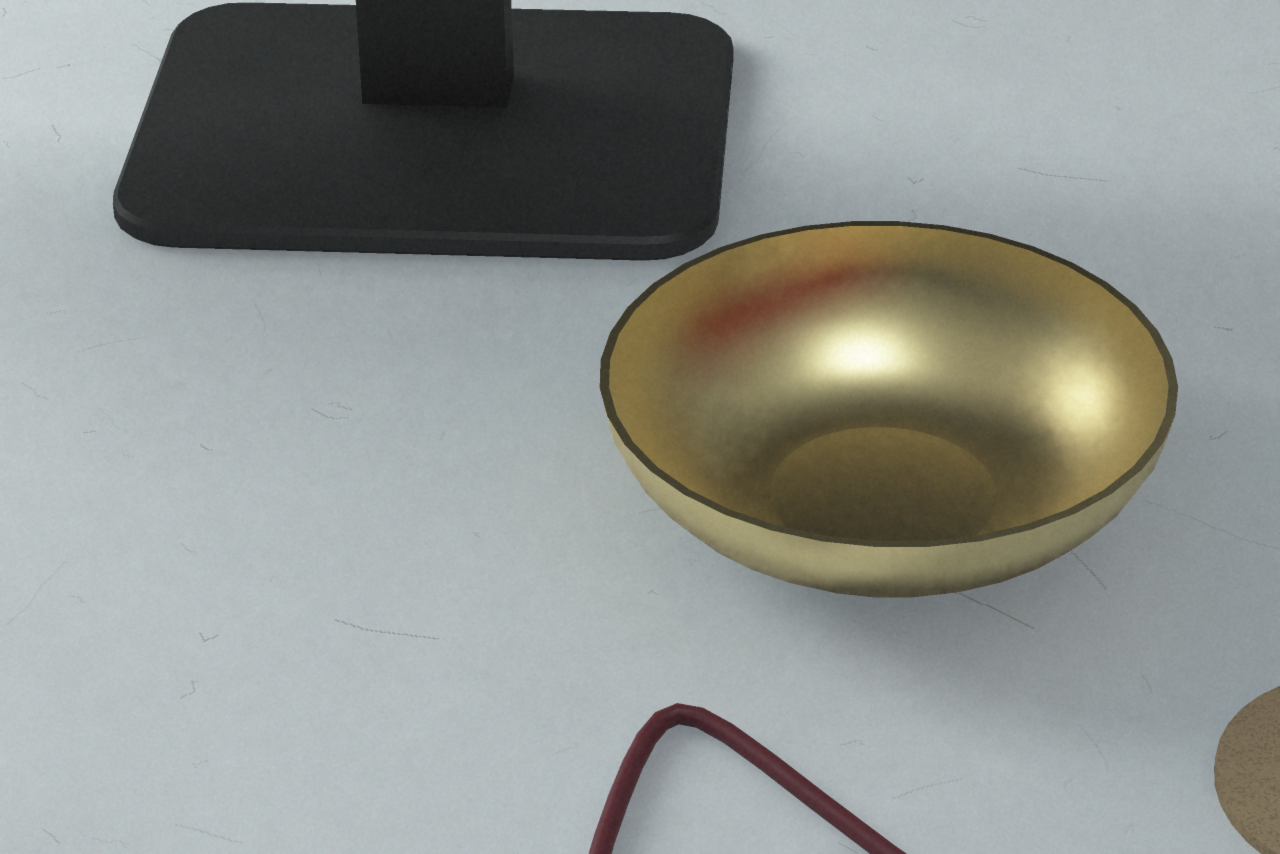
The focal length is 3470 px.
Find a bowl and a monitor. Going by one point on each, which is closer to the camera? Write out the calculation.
Bowl: at (887, 404), depth: about 115.2 cm
Monitor: at (433, 131), depth: about 129.1 cm
Comparison: 115.2 < 129.1
Answer: bowl
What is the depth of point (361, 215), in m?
1.24
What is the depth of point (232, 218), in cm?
124.3
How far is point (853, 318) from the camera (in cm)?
116.3
